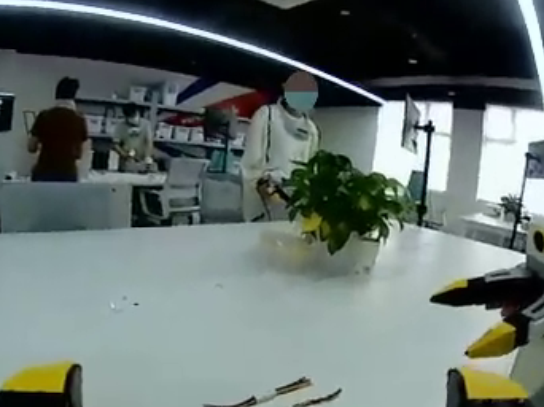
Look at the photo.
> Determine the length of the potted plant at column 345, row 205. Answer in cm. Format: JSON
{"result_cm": 32.1}
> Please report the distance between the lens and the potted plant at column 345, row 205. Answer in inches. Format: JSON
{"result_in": 34.0}
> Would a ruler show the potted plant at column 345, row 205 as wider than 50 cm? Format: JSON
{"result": false}
